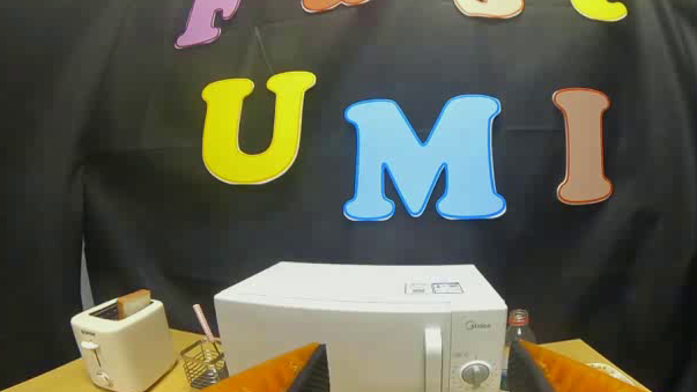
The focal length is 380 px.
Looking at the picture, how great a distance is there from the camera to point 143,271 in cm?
92.4

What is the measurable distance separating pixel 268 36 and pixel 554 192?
85.4 centimetres

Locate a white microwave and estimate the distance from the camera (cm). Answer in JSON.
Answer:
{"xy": [364, 345], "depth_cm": 44.8}

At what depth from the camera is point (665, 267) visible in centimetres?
63.4

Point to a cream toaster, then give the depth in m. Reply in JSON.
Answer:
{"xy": [123, 345], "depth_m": 0.508}

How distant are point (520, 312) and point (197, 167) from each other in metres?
0.82

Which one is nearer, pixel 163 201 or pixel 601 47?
pixel 601 47

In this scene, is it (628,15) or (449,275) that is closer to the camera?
(449,275)

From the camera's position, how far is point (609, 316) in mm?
688

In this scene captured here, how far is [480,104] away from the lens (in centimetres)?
78.4

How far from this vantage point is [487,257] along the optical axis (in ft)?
2.49

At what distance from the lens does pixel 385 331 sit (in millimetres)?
443

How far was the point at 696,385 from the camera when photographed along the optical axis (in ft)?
1.70

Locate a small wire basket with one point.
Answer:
[204, 360]

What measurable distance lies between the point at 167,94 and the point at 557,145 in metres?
1.04

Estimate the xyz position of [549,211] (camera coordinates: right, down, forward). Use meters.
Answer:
(0.432, 0.037, 0.737)

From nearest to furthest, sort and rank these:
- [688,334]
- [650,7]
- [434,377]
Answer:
[434,377], [688,334], [650,7]

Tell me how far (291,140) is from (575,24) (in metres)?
0.79

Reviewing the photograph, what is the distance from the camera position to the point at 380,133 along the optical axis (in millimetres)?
829

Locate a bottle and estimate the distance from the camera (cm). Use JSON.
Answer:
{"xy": [518, 332], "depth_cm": 44.7}

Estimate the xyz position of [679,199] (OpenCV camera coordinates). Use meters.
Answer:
(0.754, 0.007, 0.632)
